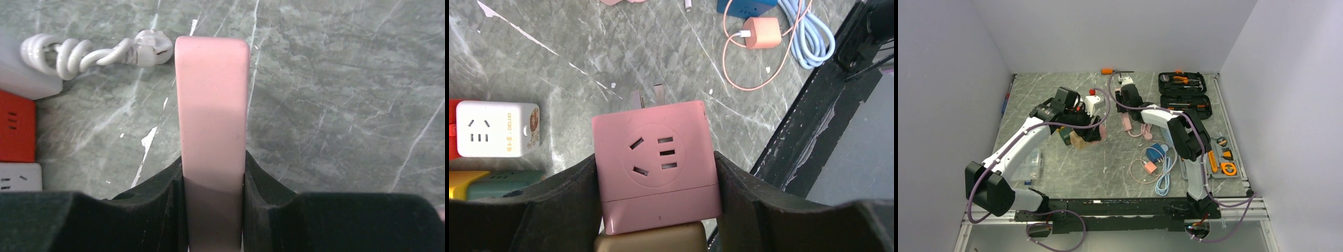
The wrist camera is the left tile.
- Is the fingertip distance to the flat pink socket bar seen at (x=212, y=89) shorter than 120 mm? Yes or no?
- yes
